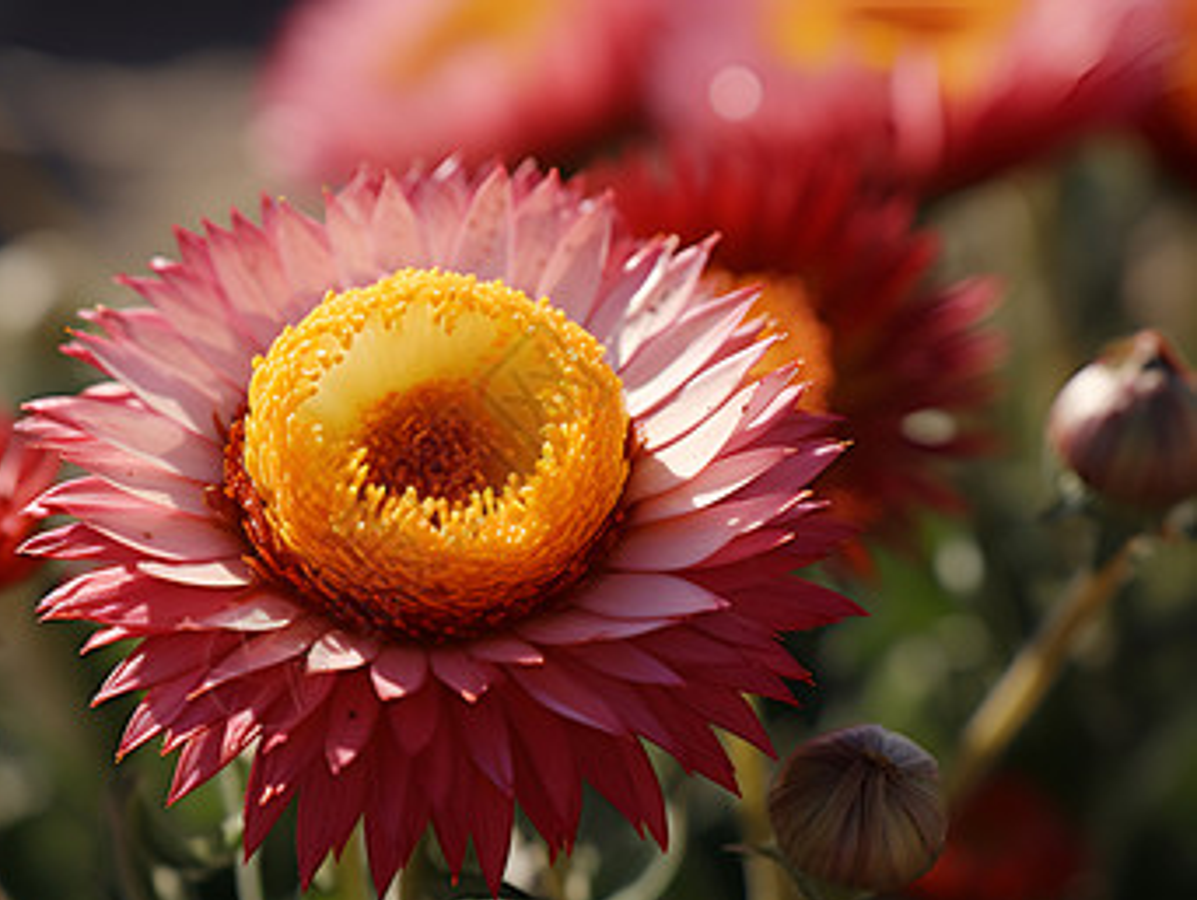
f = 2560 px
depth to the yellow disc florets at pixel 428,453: 6in
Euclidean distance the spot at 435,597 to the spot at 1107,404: 2in
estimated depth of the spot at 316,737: 6in
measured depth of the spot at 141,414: 6in
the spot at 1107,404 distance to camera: 7in
